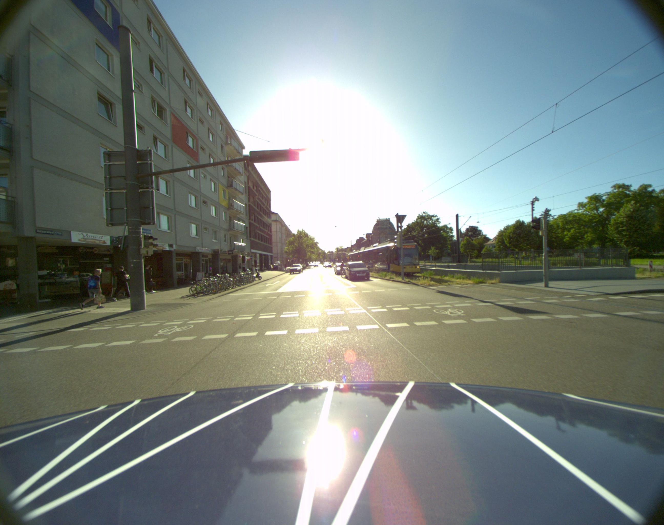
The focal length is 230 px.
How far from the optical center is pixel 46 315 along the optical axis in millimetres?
9466

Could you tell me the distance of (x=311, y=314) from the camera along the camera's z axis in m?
7.92

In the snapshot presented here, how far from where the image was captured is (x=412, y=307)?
319 inches

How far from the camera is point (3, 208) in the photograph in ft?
29.2

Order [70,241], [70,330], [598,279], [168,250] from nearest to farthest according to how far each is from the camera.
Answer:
[70,330]
[70,241]
[598,279]
[168,250]

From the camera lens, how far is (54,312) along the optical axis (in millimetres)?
10052

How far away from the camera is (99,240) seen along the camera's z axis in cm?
1234

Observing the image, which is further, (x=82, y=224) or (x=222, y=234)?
(x=222, y=234)

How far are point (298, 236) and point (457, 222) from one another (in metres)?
50.7

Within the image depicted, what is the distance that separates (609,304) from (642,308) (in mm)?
819

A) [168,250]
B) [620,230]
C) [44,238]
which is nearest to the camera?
[44,238]

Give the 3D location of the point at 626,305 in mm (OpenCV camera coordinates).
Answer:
(8983, 1220, 7130)

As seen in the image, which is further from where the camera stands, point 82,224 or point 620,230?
point 620,230

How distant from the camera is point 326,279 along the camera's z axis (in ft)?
80.2

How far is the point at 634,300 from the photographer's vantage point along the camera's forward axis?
761 centimetres

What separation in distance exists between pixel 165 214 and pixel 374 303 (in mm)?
17528

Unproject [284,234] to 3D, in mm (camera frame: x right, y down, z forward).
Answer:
(-16735, -10369, 79375)

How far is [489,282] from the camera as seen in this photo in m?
13.2

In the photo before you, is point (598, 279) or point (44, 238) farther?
point (598, 279)

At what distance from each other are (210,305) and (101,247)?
8.68 meters

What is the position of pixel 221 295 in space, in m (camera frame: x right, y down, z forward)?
(-6.90, 1.89, 14.36)

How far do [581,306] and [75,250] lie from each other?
78.2 ft

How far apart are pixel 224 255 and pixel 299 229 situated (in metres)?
40.9
